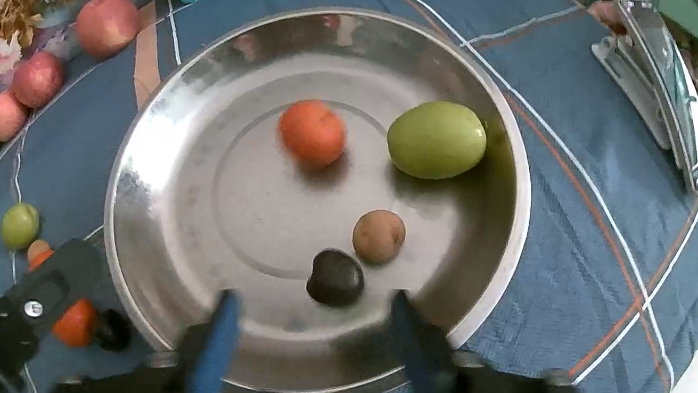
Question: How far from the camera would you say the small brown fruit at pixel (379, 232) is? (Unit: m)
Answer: 0.144 metres

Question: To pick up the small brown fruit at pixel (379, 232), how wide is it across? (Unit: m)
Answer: 0.024 metres

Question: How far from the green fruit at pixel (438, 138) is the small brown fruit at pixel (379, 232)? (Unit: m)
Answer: 0.051 metres

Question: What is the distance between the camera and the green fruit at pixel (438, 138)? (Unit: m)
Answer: 0.140 metres

